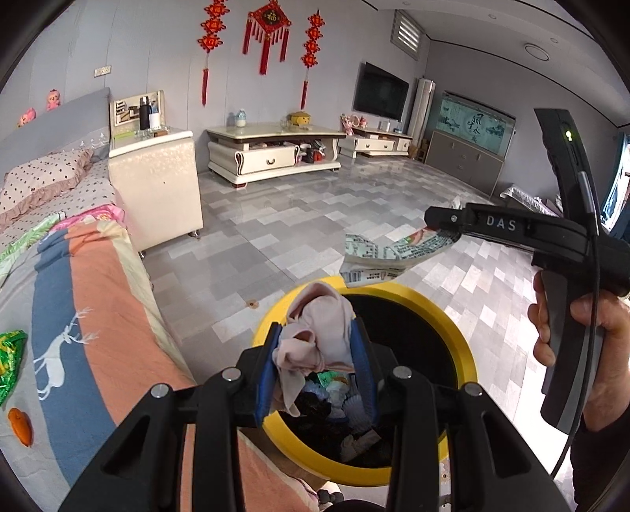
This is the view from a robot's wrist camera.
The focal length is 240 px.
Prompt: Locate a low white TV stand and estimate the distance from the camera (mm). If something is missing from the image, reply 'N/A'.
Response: x=276, y=152, 1897 mm

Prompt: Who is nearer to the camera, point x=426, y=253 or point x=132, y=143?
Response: point x=426, y=253

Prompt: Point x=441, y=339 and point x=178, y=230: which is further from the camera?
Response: point x=178, y=230

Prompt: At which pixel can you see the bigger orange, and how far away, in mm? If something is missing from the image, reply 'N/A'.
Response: N/A

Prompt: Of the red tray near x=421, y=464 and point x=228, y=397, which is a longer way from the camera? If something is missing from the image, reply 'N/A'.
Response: N/A

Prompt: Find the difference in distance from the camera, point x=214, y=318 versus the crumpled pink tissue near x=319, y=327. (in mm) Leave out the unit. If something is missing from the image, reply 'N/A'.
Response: 776

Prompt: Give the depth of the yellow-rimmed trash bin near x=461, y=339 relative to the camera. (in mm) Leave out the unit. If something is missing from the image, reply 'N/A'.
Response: 272

